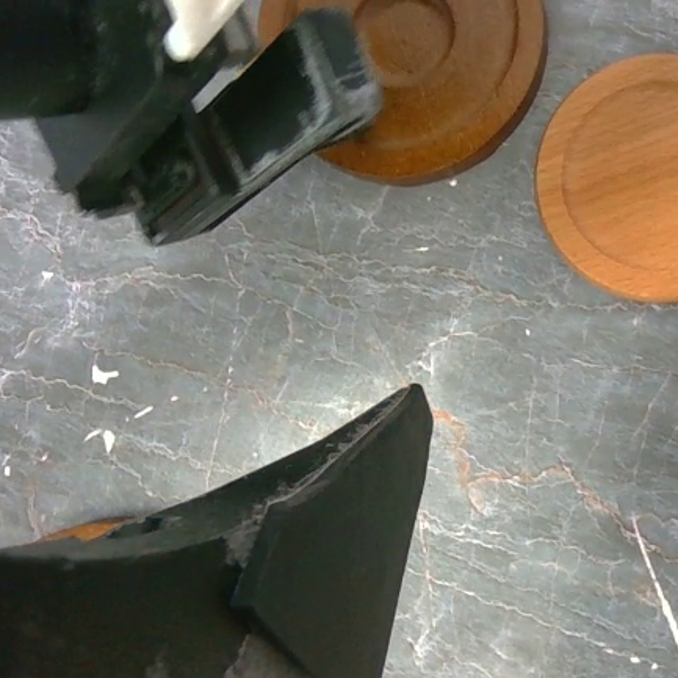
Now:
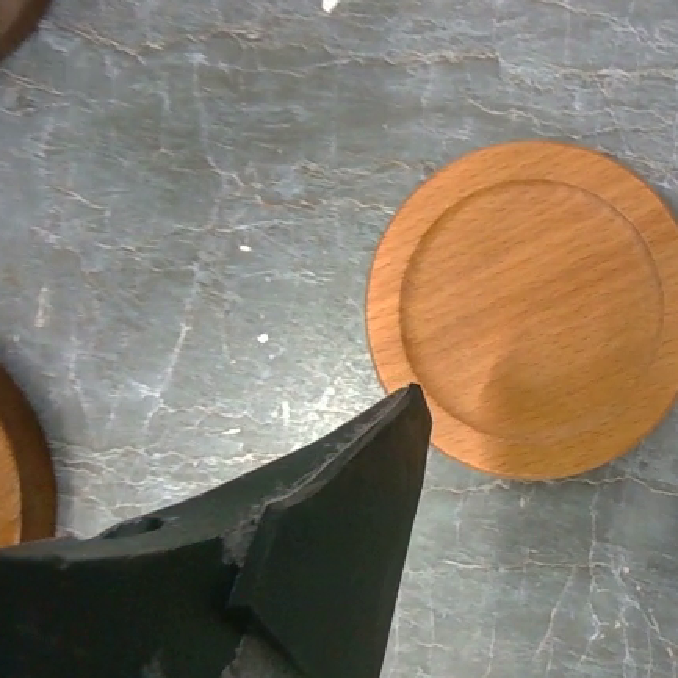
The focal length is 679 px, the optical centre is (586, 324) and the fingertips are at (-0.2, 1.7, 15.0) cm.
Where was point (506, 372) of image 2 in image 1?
[636, 219]
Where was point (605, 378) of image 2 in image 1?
out of view
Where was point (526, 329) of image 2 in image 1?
[654, 190]
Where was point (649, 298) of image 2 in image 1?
out of view
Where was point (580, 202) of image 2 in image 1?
out of view
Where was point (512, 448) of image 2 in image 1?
[635, 274]
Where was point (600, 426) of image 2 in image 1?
out of view
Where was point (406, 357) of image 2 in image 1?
[563, 202]
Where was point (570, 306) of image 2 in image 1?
out of view
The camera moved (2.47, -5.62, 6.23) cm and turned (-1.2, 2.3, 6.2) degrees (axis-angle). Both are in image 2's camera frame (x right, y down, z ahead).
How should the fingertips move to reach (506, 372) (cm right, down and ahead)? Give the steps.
Same point in image 1: (636, 219)
Lens distortion: small
Without the rotation = (636, 219) rotated by (1.2, -2.3, -6.2) degrees = (596, 201)
Disparity in y = 201 - 372 = -171 px
Pixels from centre = 201 - 324 = -123 px
Depth = (focal length * move down - pixels from centre * move ahead) / disparity = (679 * (-5.62) - (-123) * 6.23) / (-171) = (-3815.98 - (-766.29)) / (-171) = -3049.69 / (-171) = 17.8 cm
Right of the camera = (x - centre x) * depth / focal length = (506 - 586) * 17.8 / 679 = -2.1 cm
Down from the camera = (y - centre y) * depth / focal length = (372 - 324) * 17.8 / 679 = 1.3 cm
Offset = (right, down, depth) - fingertips = (-2.1, 1.3, 17.8) - (-0.2, 1.7, 15.0) = (-1.9, -0.4, 2.8) cm
Would closing now pinch that exact spot? no
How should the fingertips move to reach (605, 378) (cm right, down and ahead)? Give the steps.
Same point in image 1: out of view, so can't triangulate
Estimated depth: about 17.8 cm
Right of the camera = (x - centre x) * depth / focal length = (605 - 586) * 17.8 / 679 = 0.5 cm
Down from the camera = (y - centre y) * depth / focal length = (378 - 324) * 17.8 / 679 = 1.4 cm
Offset = (right, down, depth) - fingertips = (0.5, 1.4, 17.8) - (-0.2, 1.7, 15.0) = (0.7, -0.3, 2.8) cm
Would closing now pinch that exact spot? no
